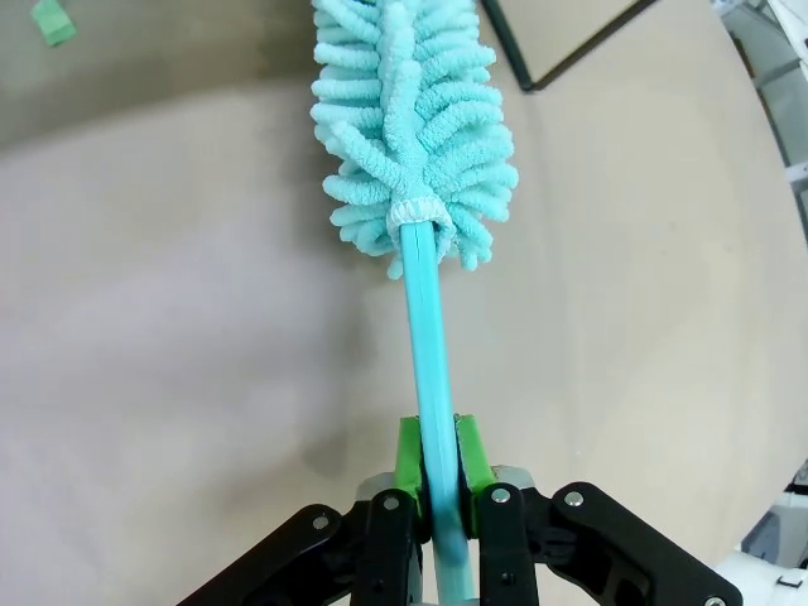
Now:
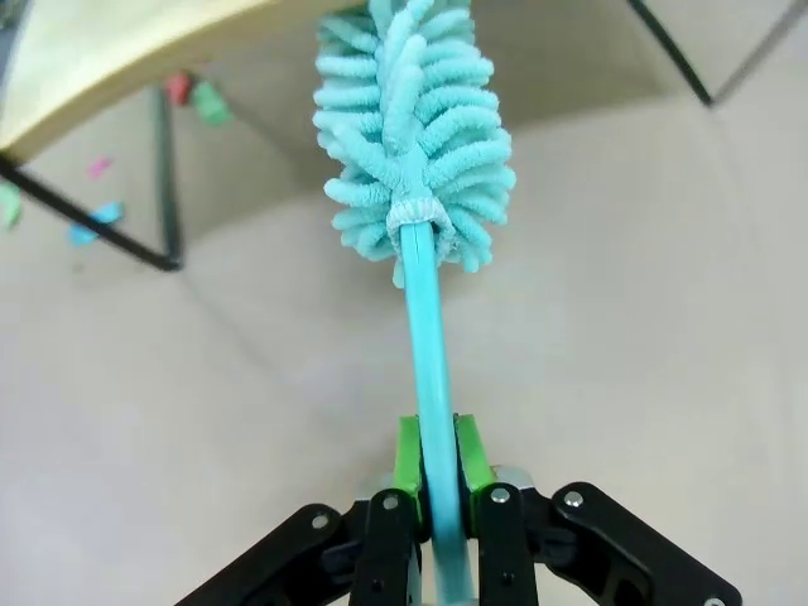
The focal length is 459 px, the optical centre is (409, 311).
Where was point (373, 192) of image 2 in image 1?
moved
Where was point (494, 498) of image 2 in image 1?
on the gripper
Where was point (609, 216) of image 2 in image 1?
hidden
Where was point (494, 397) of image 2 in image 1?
[161, 433]
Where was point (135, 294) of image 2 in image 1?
out of view
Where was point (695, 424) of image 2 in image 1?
hidden
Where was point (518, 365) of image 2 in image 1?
[193, 396]
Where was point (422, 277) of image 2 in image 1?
moved
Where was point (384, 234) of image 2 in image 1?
moved
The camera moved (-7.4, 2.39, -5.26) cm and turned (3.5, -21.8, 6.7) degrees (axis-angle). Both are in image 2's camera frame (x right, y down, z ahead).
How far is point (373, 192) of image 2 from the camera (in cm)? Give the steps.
Same point in image 1: it moved, so can't triangulate
Depth ≈ 12.9 cm
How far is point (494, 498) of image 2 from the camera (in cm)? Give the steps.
Same point in image 1: it moves with the camera, so can't triangulate
Depth ≈ 10.1 cm
